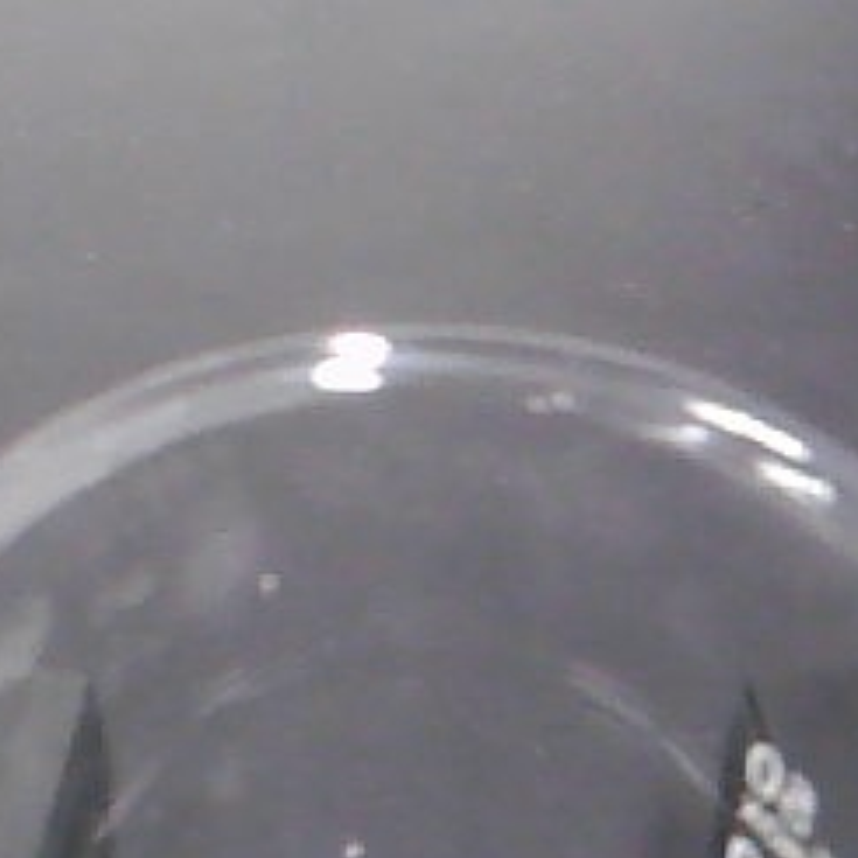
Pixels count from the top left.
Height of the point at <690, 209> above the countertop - 0.0 inches
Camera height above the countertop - 5.8 inches
